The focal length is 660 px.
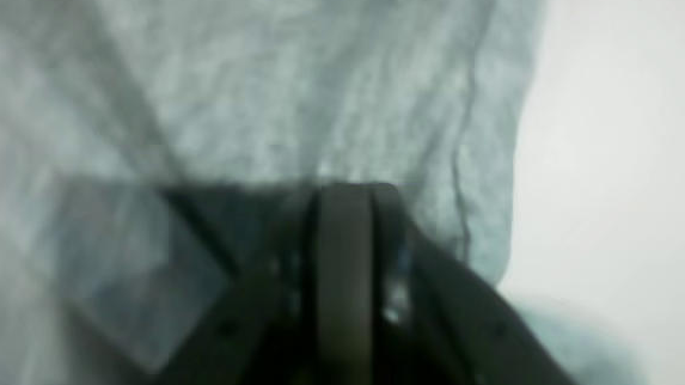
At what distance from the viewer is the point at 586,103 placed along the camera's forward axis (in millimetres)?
118

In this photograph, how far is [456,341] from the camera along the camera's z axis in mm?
81

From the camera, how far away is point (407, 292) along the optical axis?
0.303ft

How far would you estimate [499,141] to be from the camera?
115 mm

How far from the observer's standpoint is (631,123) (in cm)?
12.0

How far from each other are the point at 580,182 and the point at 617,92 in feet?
0.06

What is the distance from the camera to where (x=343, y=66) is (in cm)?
11.6

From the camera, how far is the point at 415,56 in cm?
11.4

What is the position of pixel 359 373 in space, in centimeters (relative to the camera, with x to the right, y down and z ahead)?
(0.3, 2.6, 9.2)

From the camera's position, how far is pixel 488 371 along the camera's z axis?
7.3cm

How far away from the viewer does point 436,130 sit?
0.372 ft

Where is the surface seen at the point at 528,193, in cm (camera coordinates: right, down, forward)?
(3.4, 0.0, 11.8)

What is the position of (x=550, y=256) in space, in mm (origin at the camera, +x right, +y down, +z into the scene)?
(40, 12, 121)
